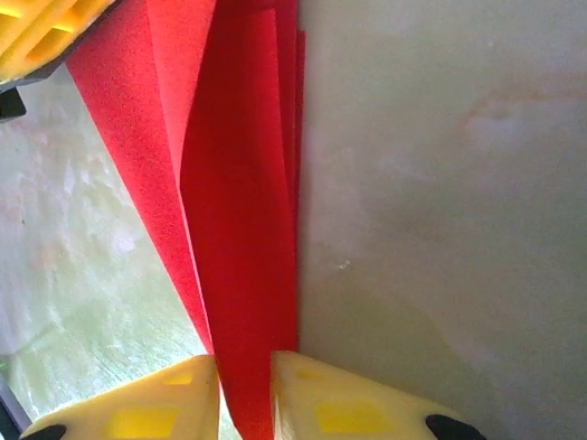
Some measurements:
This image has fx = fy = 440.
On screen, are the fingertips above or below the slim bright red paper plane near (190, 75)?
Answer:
In the 2D image, the fingertips are below the slim bright red paper plane near (190, 75).
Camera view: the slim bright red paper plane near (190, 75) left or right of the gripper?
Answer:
Easy: left.
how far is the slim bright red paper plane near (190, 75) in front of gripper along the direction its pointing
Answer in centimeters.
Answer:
The slim bright red paper plane near (190, 75) is 2.3 cm ahead.
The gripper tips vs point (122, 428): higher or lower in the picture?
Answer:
In the picture, the gripper tips appear higher than point (122, 428).
